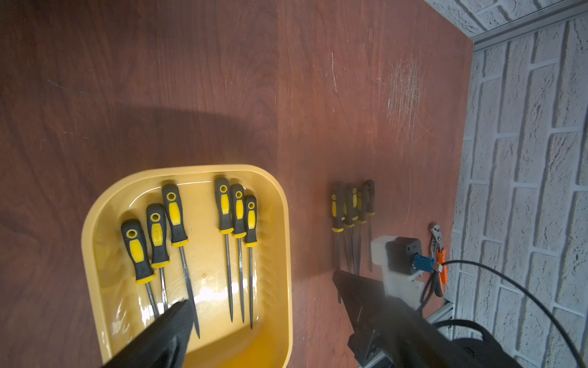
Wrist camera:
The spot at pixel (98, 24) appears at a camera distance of 18.1 cm.
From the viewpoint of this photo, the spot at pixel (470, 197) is 61.5 cm away.
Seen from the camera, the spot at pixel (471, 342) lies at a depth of 15.8 cm.
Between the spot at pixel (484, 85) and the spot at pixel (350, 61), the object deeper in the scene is the spot at pixel (484, 85).
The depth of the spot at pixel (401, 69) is 40.4 cm.
